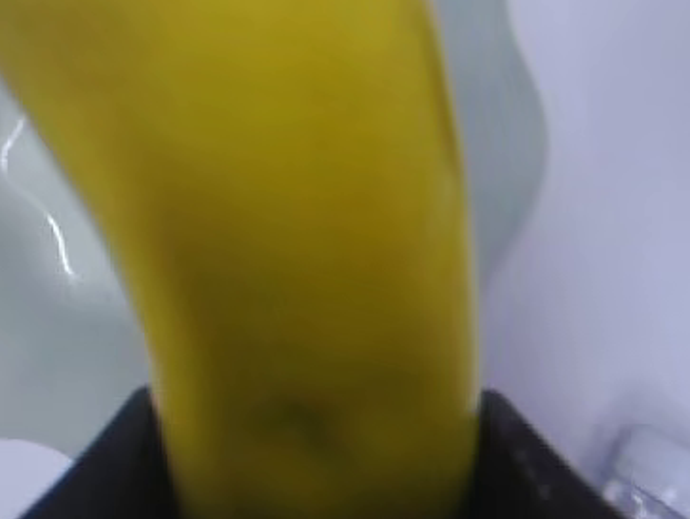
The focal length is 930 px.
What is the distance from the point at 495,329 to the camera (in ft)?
1.05

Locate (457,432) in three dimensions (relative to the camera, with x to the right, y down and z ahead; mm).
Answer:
(12, 19, 104)

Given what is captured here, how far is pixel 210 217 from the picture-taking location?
0.08 meters

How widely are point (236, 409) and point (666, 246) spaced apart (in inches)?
10.25

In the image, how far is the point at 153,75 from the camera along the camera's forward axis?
0.244ft

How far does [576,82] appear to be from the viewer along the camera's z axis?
0.32m

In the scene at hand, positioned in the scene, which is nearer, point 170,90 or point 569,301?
point 170,90

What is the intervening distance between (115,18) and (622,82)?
11.00 inches

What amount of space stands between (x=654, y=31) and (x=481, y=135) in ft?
0.23

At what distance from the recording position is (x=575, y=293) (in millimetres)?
322

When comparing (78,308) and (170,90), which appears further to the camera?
(78,308)

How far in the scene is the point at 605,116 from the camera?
32.3 cm

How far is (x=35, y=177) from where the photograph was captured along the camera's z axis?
0.31 m

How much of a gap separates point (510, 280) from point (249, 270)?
245 mm

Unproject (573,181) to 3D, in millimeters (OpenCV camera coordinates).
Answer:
(77, -27, 322)

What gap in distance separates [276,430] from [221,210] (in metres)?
0.03

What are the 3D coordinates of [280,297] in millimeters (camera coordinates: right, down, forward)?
(-6, 3, 86)

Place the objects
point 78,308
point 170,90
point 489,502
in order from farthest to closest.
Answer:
point 78,308
point 489,502
point 170,90

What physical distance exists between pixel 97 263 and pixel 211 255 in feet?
0.79

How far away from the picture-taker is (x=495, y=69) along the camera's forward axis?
1.057ft

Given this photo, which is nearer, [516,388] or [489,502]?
[489,502]

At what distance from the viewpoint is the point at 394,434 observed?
3.84 inches

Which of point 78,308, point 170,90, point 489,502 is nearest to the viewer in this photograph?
point 170,90
